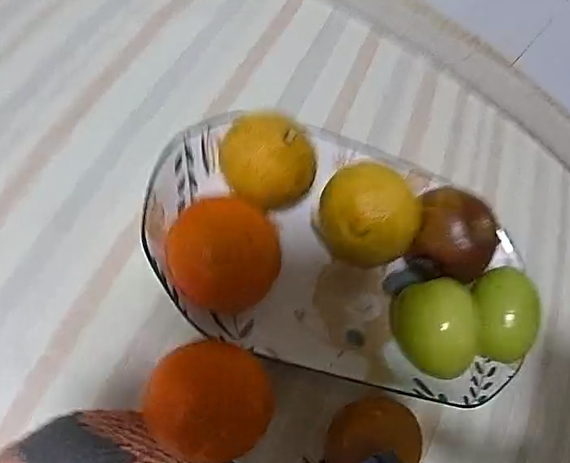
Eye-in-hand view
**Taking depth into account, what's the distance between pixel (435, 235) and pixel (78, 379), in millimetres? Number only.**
229

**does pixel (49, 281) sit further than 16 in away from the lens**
No

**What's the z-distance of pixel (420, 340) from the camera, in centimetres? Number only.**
28.0

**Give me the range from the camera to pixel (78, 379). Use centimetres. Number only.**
24.9

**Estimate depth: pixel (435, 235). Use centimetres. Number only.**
30.5

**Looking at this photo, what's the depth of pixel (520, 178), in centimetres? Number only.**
44.4

